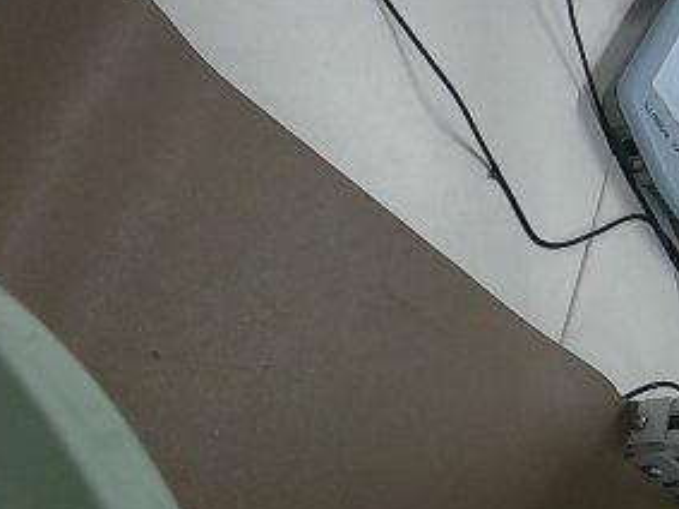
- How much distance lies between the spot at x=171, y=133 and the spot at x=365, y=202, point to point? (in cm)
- 9.4 cm
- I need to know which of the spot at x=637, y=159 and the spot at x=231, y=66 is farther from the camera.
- the spot at x=637, y=159
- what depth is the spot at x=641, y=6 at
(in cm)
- 83.8 cm
